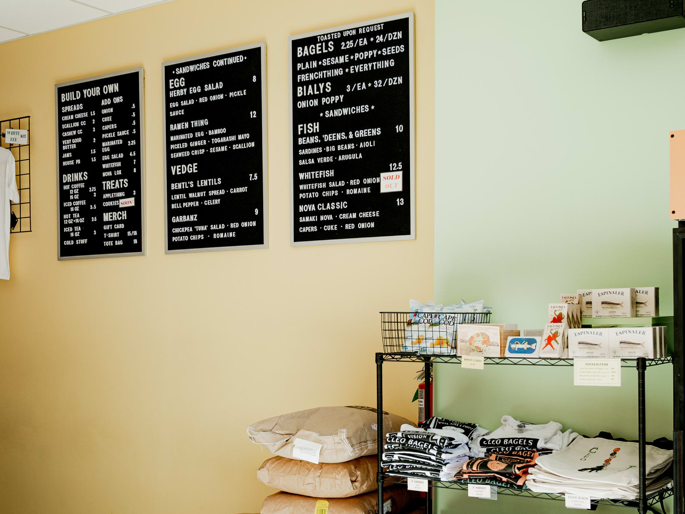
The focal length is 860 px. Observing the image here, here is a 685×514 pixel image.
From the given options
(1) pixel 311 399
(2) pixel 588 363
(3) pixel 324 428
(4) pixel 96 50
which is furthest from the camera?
(4) pixel 96 50

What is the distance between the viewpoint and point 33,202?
5324 mm

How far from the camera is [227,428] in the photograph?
450 centimetres

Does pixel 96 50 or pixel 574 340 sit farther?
pixel 96 50

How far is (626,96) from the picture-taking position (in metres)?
3.36

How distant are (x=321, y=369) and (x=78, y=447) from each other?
177cm

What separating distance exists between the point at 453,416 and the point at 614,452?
790 mm

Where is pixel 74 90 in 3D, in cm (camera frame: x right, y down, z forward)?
(-160, -99, 517)

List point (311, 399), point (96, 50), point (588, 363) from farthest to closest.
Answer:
point (96, 50) → point (311, 399) → point (588, 363)

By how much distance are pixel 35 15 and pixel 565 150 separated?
321 centimetres

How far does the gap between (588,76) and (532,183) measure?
0.44 metres

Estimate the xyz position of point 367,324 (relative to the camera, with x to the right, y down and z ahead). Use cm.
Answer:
(12, 32, 412)

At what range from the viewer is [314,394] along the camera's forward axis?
14.0ft

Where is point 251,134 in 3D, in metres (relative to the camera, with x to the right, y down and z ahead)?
(-0.48, -0.63, 4.51)

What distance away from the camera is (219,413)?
4.53 meters

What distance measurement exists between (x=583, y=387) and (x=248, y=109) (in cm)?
222

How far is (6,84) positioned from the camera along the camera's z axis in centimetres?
549

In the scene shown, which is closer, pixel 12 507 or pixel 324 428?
pixel 324 428

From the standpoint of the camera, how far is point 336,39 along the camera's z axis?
14.0ft

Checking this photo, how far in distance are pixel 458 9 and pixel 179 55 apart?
1.74 m

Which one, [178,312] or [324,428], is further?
[178,312]

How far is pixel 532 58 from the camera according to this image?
3.57m

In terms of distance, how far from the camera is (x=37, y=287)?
5278 millimetres
